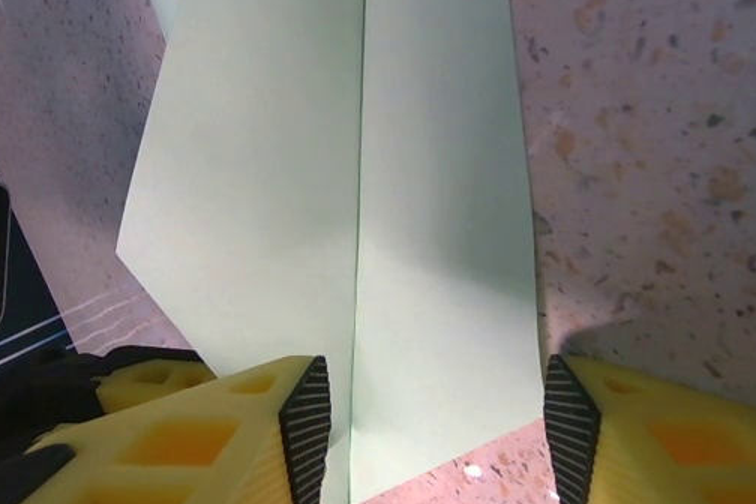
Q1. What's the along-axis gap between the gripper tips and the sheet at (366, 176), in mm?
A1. 32

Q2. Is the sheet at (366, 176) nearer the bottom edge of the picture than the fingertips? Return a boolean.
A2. False

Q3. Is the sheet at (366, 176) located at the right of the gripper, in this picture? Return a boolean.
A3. False

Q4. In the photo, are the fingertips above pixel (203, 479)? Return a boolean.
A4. True

